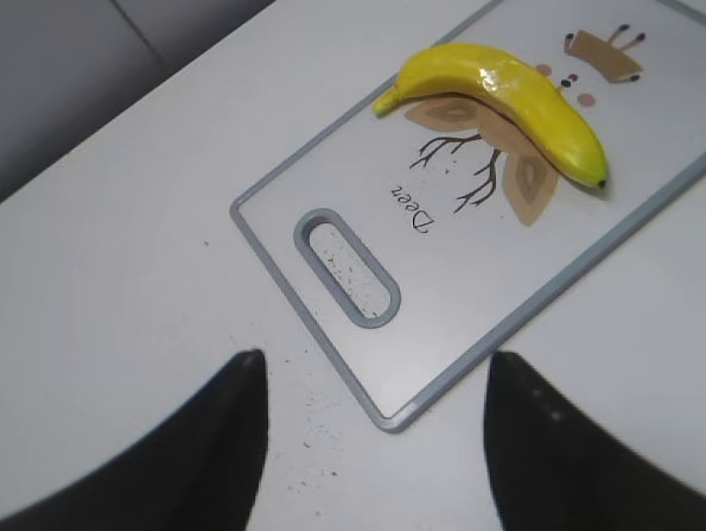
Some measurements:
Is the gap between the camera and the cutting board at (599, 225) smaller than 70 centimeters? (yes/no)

Yes.

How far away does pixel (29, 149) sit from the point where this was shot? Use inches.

Roughly 22.6 inches.

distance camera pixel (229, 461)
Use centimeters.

Roughly 9.5 centimeters.

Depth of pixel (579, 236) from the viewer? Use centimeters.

Roughly 36.8 centimeters.

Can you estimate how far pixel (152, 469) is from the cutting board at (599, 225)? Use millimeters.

Roughly 345 millimeters.

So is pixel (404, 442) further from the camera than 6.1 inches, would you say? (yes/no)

Yes.

